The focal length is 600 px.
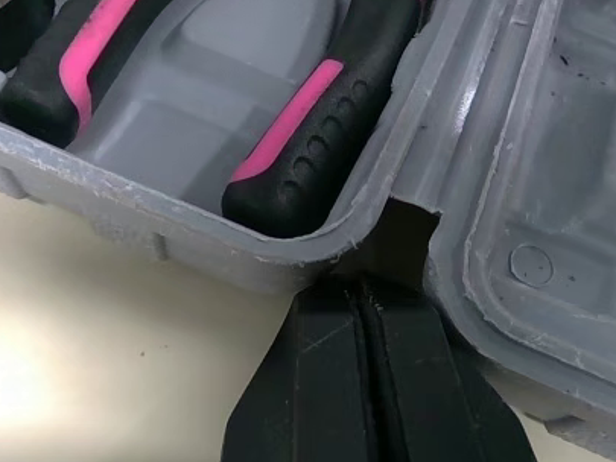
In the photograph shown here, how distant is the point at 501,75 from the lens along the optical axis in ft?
0.33

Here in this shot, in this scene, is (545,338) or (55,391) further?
(55,391)

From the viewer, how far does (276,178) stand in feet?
0.28

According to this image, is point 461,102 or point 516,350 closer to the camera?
point 516,350

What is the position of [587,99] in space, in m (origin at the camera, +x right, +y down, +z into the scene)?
(0.057, -0.027, 0.124)

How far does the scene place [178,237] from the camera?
3.23 inches

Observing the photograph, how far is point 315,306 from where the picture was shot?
0.08 meters

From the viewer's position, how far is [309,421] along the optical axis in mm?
60

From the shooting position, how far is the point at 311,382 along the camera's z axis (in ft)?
0.22

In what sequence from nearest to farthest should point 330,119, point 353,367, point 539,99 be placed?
point 353,367 < point 330,119 < point 539,99

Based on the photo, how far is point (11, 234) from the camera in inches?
4.24

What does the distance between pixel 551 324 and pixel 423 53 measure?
0.164ft

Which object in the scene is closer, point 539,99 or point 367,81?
point 367,81

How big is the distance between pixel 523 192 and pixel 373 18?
1.63 inches

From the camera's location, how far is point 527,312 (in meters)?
0.08

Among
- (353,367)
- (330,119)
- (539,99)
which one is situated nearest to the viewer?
(353,367)

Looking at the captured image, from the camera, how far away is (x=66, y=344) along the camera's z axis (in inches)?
3.98

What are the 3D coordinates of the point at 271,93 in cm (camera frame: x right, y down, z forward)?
(-0.7, -2.6, 11.4)

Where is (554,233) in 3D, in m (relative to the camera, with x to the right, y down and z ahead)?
(0.044, 0.000, 0.108)

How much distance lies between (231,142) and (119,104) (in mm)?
22

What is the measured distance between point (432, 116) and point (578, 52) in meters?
0.06

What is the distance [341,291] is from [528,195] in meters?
0.05
